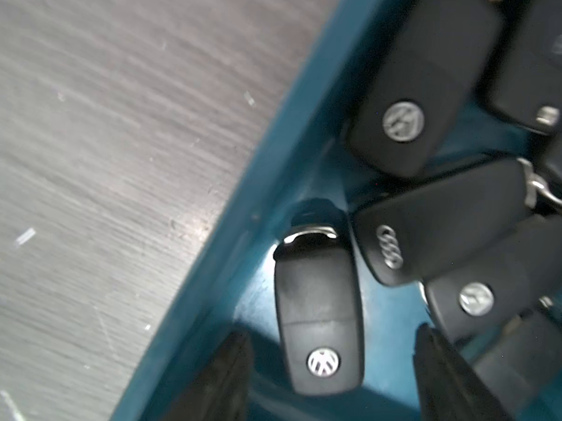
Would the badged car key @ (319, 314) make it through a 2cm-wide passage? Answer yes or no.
no
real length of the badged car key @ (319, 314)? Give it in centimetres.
6.3
